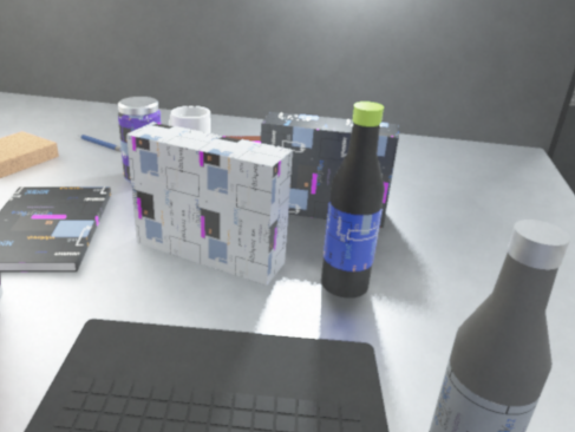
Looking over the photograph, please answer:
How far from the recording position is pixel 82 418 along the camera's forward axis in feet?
1.403

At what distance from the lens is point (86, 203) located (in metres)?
0.756

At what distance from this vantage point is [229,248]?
0.630 meters

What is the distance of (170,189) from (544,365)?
441 millimetres

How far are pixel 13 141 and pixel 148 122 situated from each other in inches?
12.96

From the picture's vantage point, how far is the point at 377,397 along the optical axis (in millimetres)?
481

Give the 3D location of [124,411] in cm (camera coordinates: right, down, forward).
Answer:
(-14.6, 17.3, 43.9)

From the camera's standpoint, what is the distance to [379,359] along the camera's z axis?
540mm

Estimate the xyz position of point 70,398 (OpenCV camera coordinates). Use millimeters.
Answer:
(-198, 166, 444)

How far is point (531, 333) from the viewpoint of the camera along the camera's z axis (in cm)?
33.7

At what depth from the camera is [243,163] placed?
1.857 feet

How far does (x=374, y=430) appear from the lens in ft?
1.474
